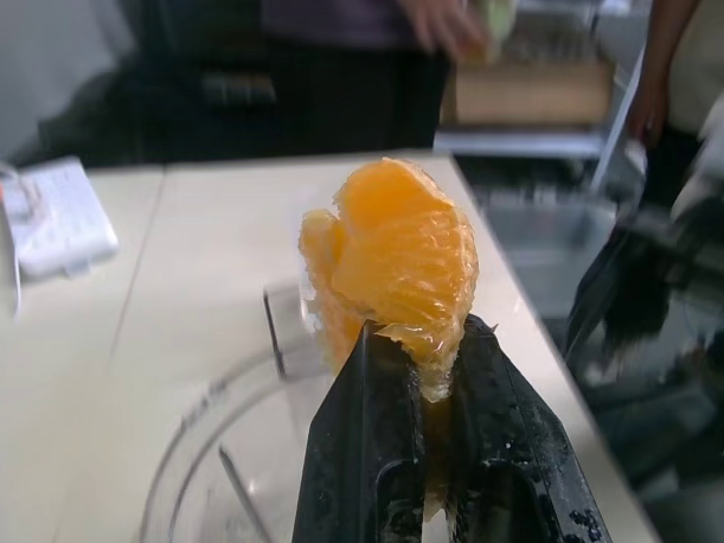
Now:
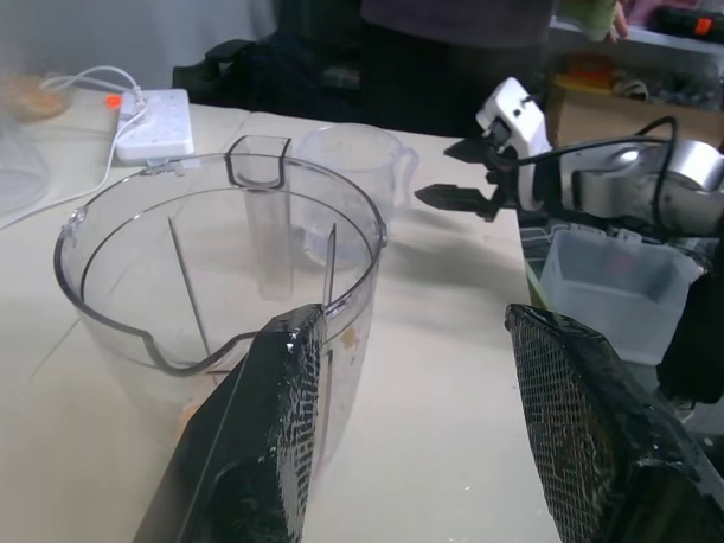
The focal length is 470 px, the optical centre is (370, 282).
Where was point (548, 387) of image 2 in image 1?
on the gripper
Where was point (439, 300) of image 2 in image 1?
hidden
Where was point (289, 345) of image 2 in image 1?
on the gripper
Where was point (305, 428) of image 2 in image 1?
on the gripper
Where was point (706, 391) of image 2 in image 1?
[648, 330]
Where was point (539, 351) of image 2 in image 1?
on the gripper
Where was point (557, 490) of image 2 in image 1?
on the gripper
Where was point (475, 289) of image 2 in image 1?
hidden
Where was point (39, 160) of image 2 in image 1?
out of view
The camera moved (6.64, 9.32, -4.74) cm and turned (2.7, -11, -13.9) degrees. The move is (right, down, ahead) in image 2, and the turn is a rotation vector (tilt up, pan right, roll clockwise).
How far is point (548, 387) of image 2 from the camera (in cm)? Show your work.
In image 1: it moves with the camera, so can't triangulate
Depth by eye ≈ 8.1 cm
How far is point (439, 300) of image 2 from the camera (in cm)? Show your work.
In image 1: hidden, so can't triangulate
Depth by eye ≈ 42.7 cm
